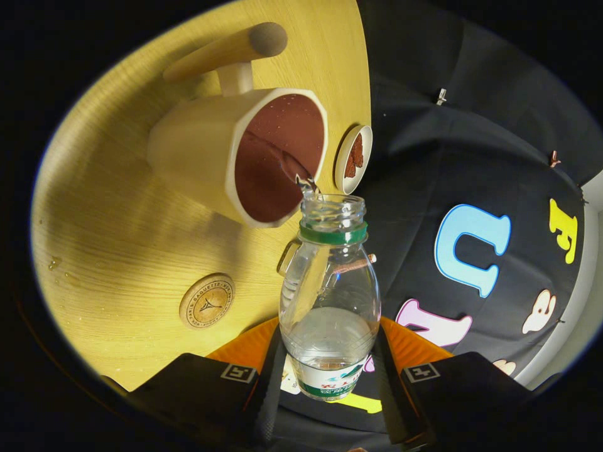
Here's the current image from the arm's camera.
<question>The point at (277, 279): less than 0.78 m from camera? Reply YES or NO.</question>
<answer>YES</answer>
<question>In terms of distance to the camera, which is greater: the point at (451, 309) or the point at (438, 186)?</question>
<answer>the point at (438, 186)</answer>
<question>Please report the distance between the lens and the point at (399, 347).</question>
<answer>0.082 m</answer>
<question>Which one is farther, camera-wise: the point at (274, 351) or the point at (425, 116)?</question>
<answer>the point at (425, 116)</answer>
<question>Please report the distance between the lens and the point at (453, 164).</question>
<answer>0.592 m</answer>
